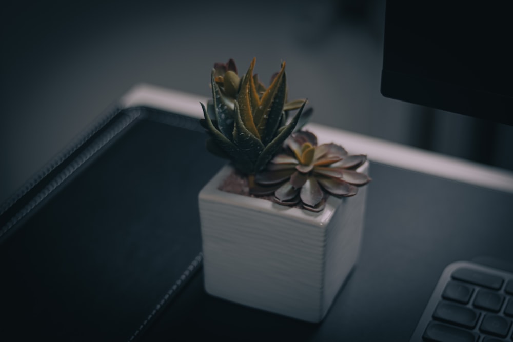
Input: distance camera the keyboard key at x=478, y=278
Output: 56.8 cm.
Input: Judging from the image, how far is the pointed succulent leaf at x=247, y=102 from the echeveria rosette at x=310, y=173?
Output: 5.3 cm.
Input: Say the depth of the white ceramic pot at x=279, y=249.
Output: 53.4 cm.
